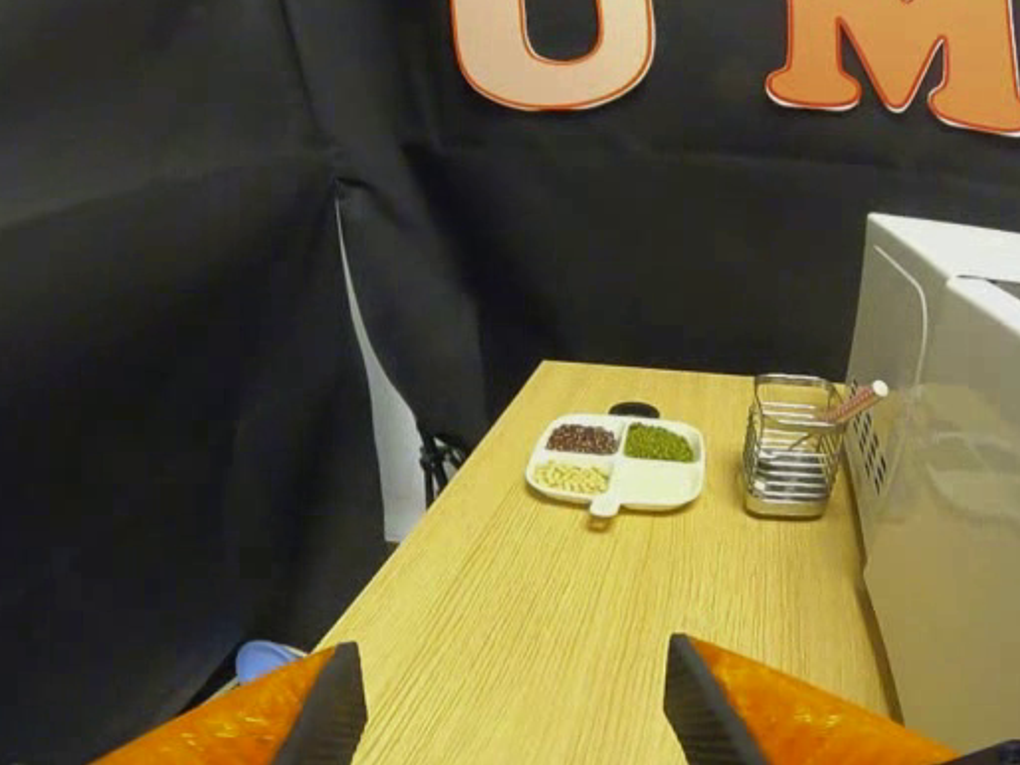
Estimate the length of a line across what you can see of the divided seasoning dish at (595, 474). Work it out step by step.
Real size ≈ 15.5 cm
Edges: (527, 465), (704, 465)
Size in the image = 704 − 527 = 177 px
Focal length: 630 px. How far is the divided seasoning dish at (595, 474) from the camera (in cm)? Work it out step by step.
Distance = focal length × real size / size in the image = 630 × 15.5 / 177 = 55.2 cm
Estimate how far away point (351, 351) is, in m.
1.010
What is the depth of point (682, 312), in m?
0.834
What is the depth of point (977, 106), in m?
0.533
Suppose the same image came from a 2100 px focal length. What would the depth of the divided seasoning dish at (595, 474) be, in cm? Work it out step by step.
Distance = focal length × real size / size in the image = 2100 × 15.5 / 177 = 183.9 cm
